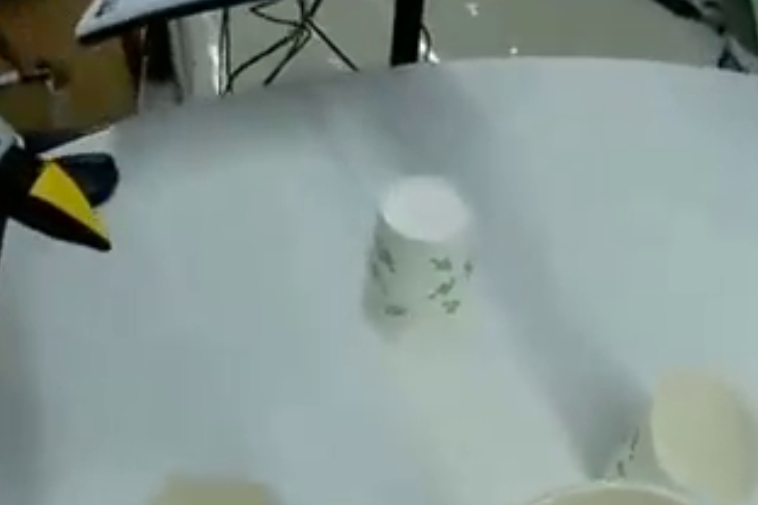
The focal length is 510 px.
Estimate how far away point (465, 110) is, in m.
0.49
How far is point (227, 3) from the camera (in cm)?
32.6
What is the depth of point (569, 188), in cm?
43.8
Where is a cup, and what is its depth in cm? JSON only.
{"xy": [416, 263], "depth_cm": 27.8}
